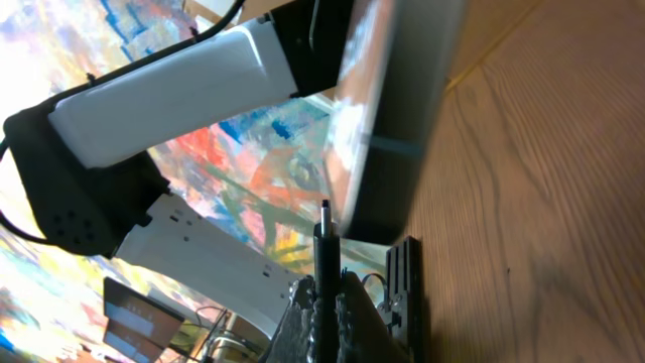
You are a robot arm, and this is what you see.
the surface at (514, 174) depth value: 41.9 cm
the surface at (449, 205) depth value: 50.7 cm
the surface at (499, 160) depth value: 45.8 cm
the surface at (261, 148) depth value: 96.4 cm
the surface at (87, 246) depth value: 26.3 cm
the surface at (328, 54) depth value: 20.6 cm
